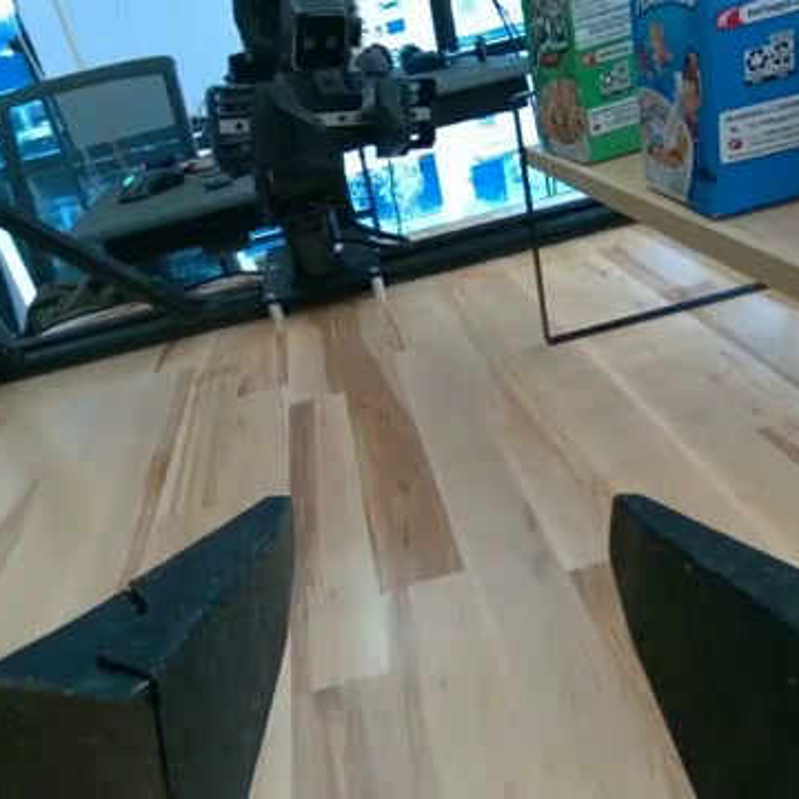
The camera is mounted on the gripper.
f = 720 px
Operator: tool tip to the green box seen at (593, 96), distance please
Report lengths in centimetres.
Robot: 33.8
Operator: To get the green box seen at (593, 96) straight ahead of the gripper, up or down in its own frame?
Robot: up
